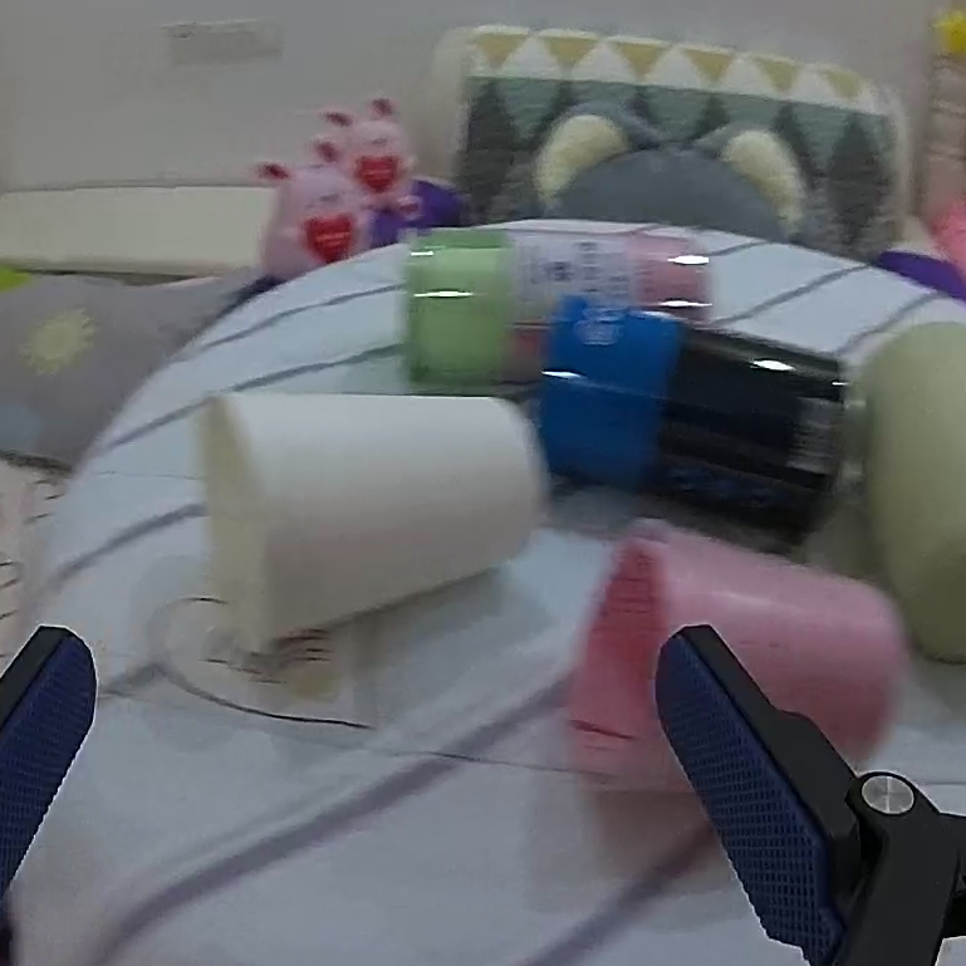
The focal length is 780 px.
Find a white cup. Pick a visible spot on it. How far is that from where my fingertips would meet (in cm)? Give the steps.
Where the fingertips would meet: pixel (368, 622), depth ≈ 13.1 cm
White cup: pixel (363, 513), depth ≈ 19.4 cm
Forward = object depth - fingertip depth = 19.4 - 13.1 = 6.3 cm
Right of the fingertips ≈ -0.1 cm
Down from the fingertips ≈ -1.1 cm
Straight-line distance = √(forward² + right² + down²) = √(6.3² + (-0.1)² + (-1.1)²) = 6.4 cm
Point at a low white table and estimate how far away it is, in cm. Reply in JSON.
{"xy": [99, 224], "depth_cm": 137.2}
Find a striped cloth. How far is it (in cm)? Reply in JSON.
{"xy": [451, 864], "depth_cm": 15.8}
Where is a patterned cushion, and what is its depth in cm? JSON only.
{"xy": [677, 136], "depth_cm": 96.4}
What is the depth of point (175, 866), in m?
0.162
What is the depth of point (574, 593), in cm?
23.3
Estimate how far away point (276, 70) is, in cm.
133.4
